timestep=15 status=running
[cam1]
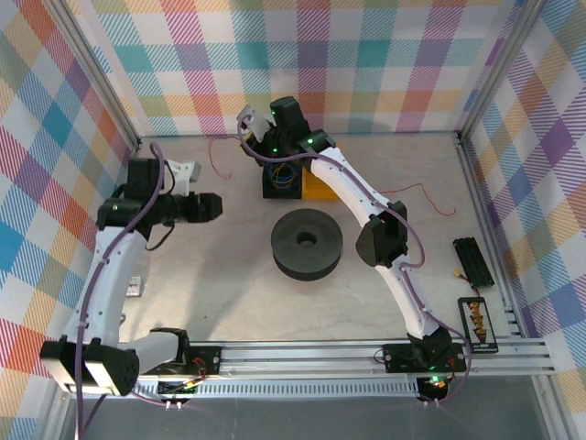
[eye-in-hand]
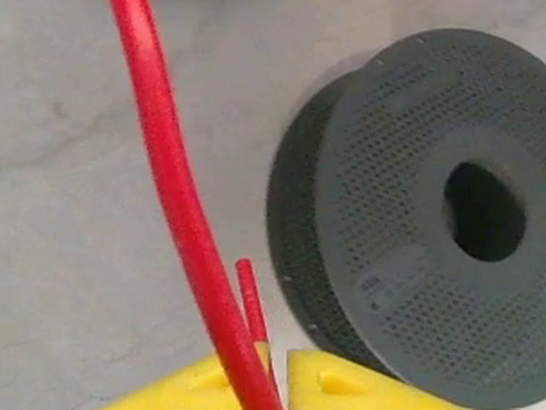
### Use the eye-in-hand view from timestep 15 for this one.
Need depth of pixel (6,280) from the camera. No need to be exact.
Looking through the camera, pixel (6,280) is about 0.34 metres away.

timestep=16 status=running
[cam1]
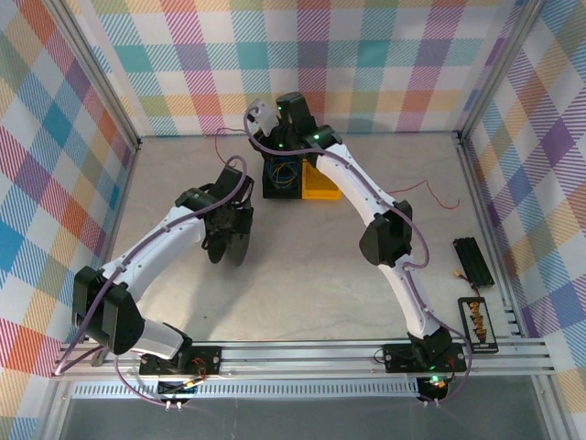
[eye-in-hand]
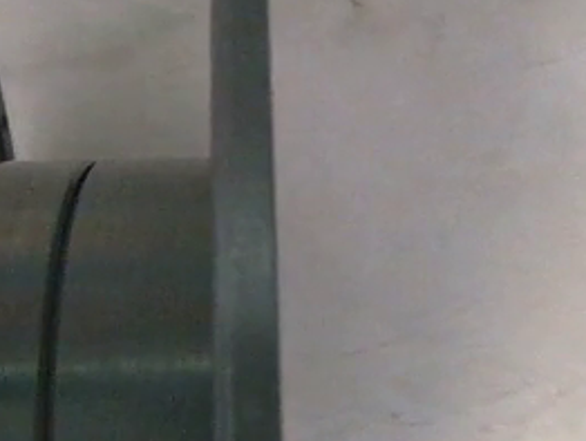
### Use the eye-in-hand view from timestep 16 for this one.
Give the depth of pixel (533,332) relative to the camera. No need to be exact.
Pixel (533,332) appears at a camera distance of 0.24 metres.

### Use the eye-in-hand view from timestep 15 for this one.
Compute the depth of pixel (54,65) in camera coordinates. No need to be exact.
Along the camera's viewing axis, pixel (54,65) is 0.36 metres out.

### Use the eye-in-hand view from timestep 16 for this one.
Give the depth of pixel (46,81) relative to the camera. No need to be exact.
The distance from the camera to pixel (46,81) comes out to 0.24 metres.

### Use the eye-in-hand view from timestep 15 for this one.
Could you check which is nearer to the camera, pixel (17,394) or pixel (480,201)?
Of pixel (17,394) and pixel (480,201), nearest the camera position is pixel (17,394).

